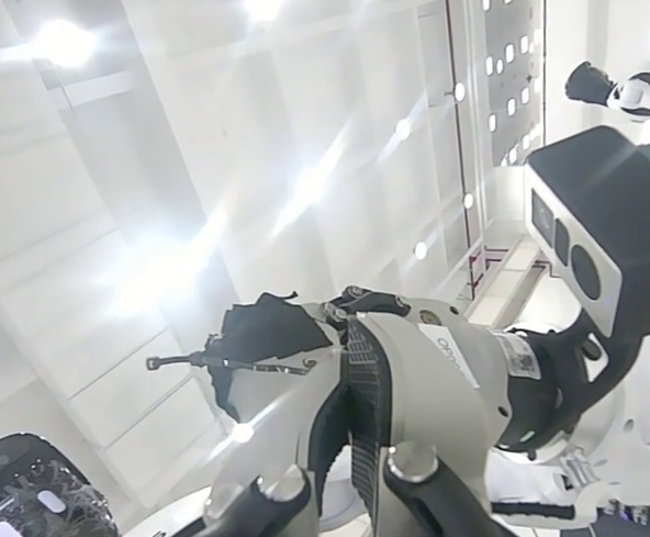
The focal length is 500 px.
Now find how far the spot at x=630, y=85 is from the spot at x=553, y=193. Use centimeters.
278 centimeters

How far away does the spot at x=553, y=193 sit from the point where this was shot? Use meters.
0.15 meters

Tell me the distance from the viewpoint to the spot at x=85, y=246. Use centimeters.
484 centimeters

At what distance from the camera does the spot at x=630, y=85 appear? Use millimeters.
2415 millimeters

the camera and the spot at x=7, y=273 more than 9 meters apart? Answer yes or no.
No

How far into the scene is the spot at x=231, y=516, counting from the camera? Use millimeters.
75 millimeters

